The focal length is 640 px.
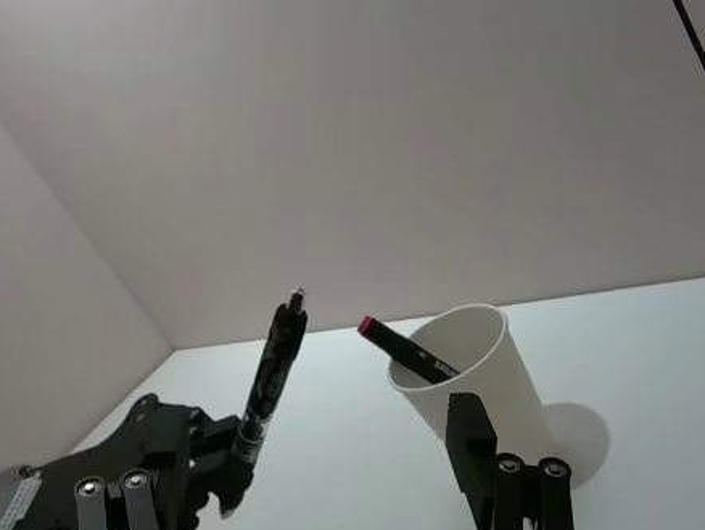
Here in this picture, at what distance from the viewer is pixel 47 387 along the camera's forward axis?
33.29 inches

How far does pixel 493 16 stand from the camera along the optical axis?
49.0cm

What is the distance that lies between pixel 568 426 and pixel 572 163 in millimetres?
213

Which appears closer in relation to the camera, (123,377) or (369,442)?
(369,442)

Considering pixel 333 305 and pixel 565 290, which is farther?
pixel 333 305

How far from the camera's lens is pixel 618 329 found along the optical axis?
1.746 ft

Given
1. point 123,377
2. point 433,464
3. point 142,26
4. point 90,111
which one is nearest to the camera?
point 433,464

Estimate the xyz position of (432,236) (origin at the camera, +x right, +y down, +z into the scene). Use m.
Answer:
(0.081, -0.030, 0.655)

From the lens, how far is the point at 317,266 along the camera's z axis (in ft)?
2.496

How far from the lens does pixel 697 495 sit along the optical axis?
40.0 cm

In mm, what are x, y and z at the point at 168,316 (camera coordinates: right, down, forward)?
(-286, 80, 970)

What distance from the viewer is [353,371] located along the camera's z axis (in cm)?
69.7

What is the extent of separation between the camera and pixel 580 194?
21.78 inches

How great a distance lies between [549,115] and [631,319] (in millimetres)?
180

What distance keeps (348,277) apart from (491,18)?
0.347 metres

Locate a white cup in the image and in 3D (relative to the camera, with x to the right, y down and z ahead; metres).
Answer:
(482, 374), at (0.082, 0.070, 0.416)

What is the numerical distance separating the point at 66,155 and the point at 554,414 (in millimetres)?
710

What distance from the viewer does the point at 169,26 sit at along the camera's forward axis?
2.117 feet
